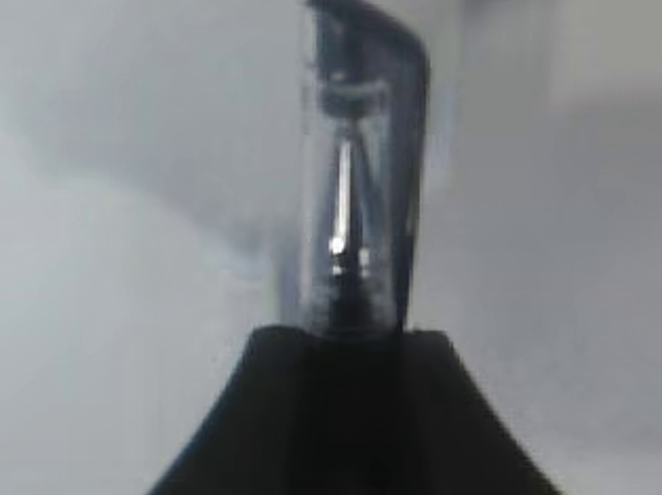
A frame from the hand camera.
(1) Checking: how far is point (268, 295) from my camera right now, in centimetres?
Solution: About 14.8 cm from the camera.
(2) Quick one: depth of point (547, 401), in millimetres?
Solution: 157 mm or so.
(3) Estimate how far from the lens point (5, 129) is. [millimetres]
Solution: Roughly 136 mm.
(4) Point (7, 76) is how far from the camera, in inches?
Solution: 5.3 in from the camera.
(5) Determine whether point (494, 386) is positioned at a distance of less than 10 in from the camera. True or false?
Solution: true
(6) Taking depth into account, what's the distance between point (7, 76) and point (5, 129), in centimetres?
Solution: Looks like 0.7 cm.
